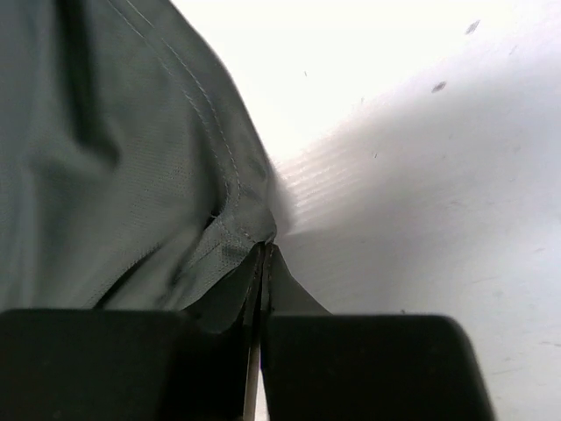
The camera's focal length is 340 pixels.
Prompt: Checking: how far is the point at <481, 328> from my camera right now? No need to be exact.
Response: 156mm.

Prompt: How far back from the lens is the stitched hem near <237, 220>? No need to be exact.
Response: 158mm.

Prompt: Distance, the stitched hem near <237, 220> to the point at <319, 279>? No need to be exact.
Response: 47mm.

